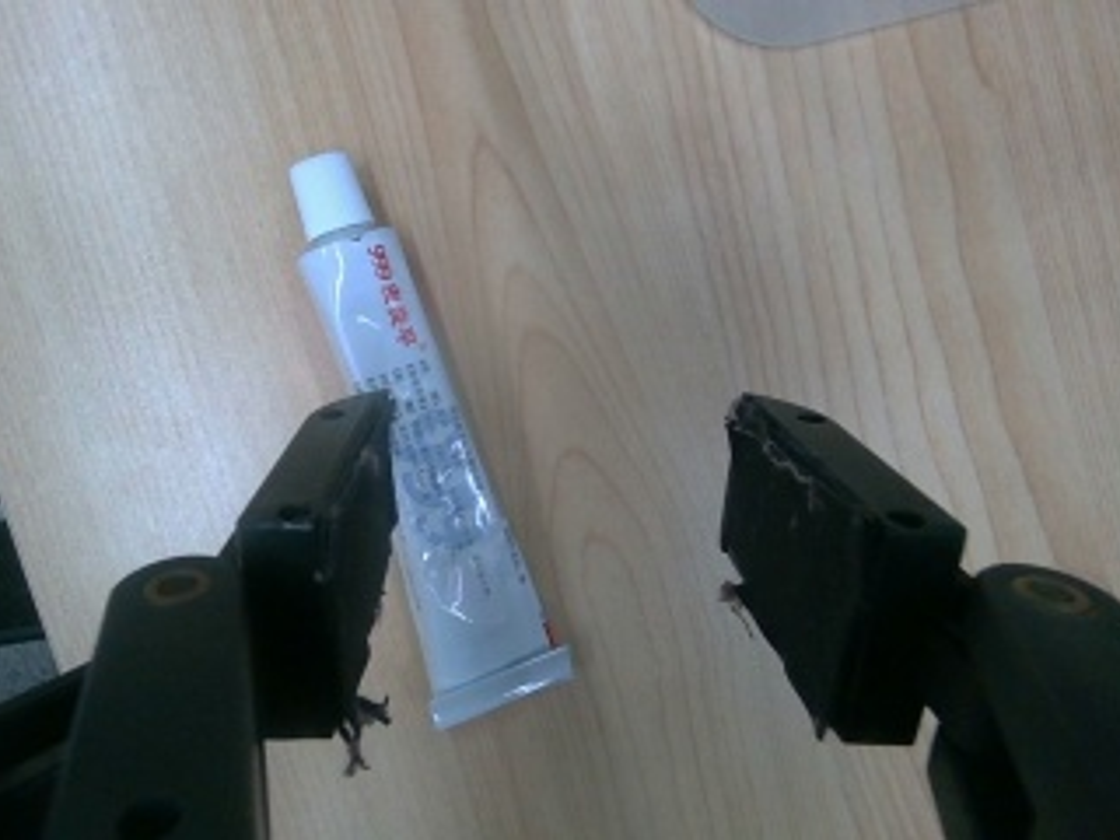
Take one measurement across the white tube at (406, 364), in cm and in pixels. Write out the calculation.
Actual span: about 12.4 cm
Endpoints: (345, 155), (506, 702)
Span in the image = sqrt((506 - 345)^2 + (702 - 155)^2) = 570 px
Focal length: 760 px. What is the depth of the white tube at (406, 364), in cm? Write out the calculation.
Distance = focal length * actual span / span in the image = 760 * 12.4 / 570 = 16.5 cm
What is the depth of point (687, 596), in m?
0.187
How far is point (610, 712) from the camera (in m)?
0.186
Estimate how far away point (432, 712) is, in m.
0.167
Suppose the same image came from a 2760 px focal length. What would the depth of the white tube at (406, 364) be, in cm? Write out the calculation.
Distance = focal length * actual span / span in the image = 2760 * 12.4 / 570 = 60.0 cm
